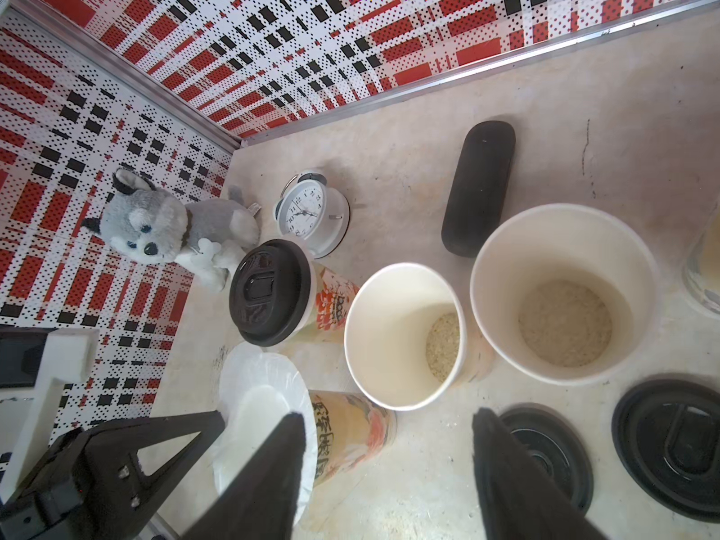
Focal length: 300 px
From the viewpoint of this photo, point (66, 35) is 22.7 inches away.
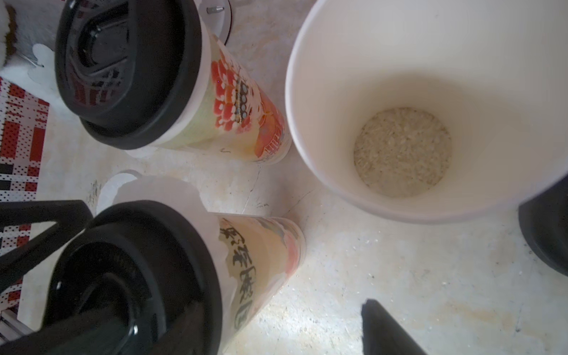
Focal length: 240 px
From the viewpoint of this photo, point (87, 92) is 4.6 inches away.
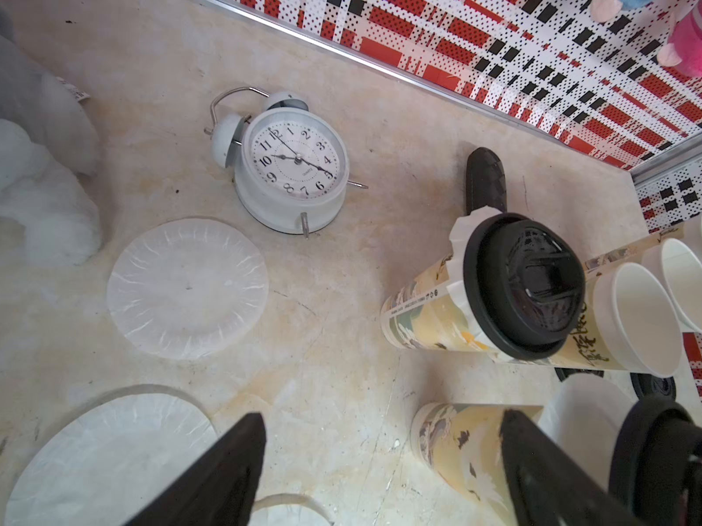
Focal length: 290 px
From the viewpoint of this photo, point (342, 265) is 13.1 inches away.
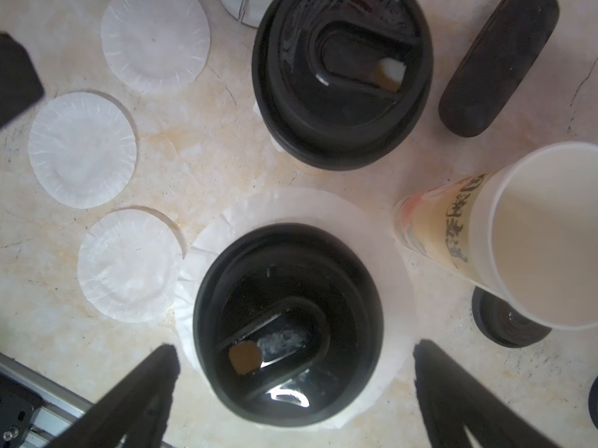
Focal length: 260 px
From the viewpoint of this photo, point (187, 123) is 11.5 inches away.
